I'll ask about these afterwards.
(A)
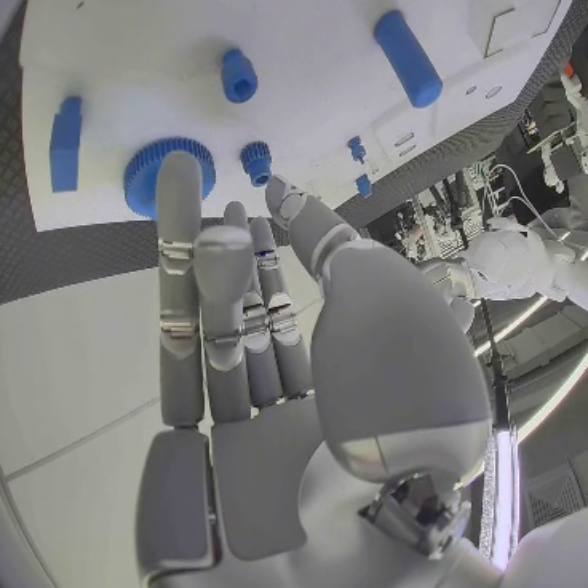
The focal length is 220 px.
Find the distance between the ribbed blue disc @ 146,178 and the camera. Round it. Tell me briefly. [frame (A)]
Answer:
Roughly 10cm from the viewpoint.
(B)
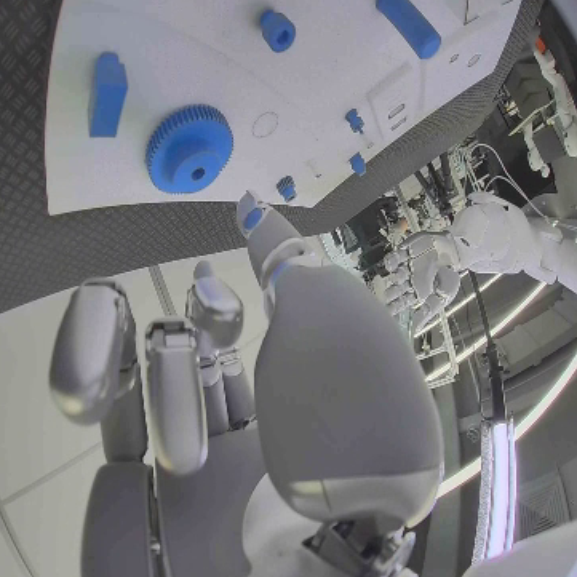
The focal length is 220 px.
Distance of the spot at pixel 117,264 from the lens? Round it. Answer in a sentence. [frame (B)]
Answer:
It's about 20cm away.
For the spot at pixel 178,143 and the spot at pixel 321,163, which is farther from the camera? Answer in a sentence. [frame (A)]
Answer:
My answer is the spot at pixel 321,163.
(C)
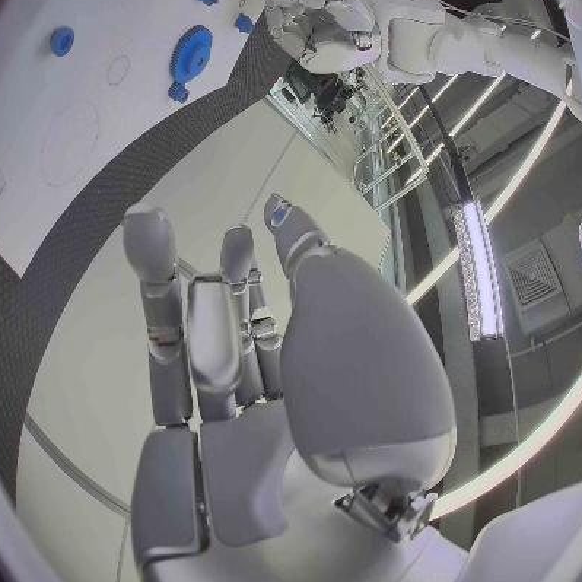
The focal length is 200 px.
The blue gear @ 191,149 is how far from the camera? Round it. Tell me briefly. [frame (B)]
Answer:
Estimated at 11cm.
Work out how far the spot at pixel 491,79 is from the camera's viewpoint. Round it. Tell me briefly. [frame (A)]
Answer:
Depth: 11cm.
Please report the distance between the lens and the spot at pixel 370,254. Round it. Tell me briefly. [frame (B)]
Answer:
Looks like 197cm.
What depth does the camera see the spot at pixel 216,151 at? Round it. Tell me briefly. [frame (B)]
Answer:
Roughly 13cm.
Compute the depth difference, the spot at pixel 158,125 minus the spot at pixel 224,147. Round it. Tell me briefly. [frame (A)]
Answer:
-4cm.
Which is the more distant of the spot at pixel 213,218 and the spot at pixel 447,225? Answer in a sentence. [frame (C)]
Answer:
The spot at pixel 447,225 is more distant.
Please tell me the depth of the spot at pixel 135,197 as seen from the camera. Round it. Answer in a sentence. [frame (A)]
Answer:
It's 11cm away.
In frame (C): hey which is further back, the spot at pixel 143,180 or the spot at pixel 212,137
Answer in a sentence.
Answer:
The spot at pixel 212,137 is further.
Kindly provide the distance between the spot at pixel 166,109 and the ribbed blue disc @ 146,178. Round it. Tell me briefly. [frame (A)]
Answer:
Close to 4cm.
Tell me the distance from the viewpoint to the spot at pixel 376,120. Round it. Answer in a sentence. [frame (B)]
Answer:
Its depth is about 22cm.
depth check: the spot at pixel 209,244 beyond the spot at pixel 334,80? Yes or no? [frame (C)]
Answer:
no
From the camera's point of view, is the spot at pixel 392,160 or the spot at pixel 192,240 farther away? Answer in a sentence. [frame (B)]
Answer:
The spot at pixel 392,160 is further.
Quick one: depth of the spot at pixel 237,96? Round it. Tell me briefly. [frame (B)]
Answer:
12cm or so.
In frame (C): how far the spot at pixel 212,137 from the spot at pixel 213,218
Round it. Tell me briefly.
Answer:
Around 42cm.
